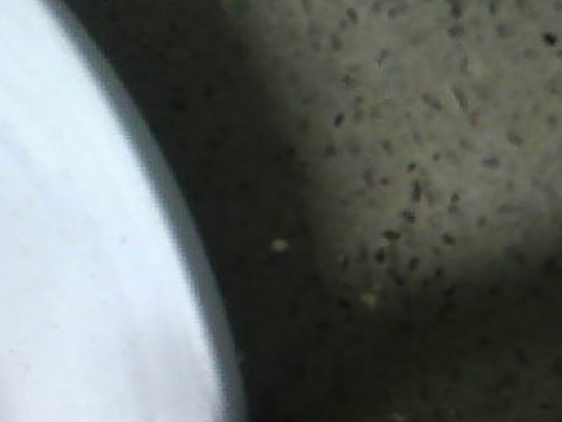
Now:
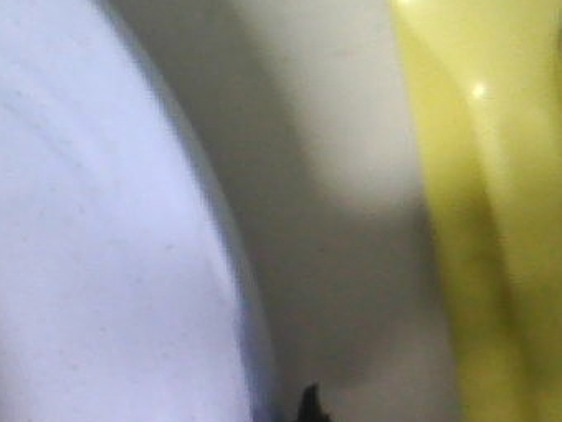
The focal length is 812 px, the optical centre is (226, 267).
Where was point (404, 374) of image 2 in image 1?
out of view
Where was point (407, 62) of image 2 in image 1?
out of view
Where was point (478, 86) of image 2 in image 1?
out of view
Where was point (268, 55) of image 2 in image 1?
out of view
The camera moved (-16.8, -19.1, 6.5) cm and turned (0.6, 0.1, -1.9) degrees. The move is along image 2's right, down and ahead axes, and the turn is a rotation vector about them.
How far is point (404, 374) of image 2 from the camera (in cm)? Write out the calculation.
In image 1: out of view, so can't triangulate
Estimated depth ≈ 12.9 cm
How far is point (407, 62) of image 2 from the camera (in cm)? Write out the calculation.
In image 1: out of view, so can't triangulate
Estimated depth ≈ 11.6 cm
